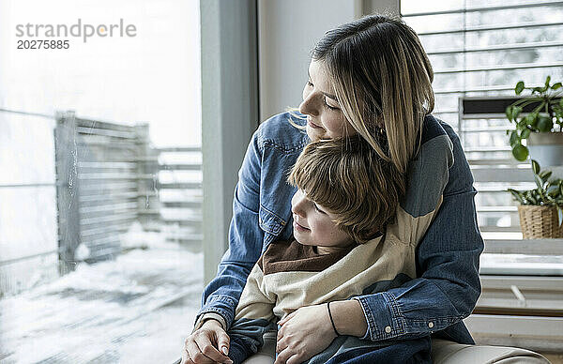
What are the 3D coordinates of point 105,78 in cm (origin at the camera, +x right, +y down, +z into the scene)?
(-40, -24, 146)

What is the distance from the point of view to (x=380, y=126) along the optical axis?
4.05 ft

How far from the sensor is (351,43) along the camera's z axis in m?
1.21

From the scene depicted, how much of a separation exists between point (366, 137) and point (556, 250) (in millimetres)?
1367

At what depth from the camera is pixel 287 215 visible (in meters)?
1.34

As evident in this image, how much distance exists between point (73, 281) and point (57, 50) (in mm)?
477

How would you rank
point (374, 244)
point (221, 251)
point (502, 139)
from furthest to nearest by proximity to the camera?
point (502, 139) > point (221, 251) > point (374, 244)

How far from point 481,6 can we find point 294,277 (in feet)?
5.41

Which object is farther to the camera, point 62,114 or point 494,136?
point 494,136

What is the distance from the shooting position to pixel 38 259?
1.21 meters

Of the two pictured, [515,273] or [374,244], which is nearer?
[374,244]

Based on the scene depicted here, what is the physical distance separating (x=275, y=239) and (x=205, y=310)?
0.67 feet

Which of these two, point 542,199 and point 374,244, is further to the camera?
point 542,199

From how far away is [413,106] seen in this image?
1.23 meters

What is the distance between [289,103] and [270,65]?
0.16m

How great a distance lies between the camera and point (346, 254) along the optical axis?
125cm

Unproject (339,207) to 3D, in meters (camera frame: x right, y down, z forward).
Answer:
(0.11, 0.05, 1.18)

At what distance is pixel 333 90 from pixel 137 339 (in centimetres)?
86

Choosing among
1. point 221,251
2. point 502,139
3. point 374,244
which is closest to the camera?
point 374,244

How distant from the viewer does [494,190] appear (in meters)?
2.50

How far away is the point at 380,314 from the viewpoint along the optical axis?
1.15 m

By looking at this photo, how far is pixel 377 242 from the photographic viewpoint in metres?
1.23

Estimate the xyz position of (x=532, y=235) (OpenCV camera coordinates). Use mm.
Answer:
(897, 193, 2287)
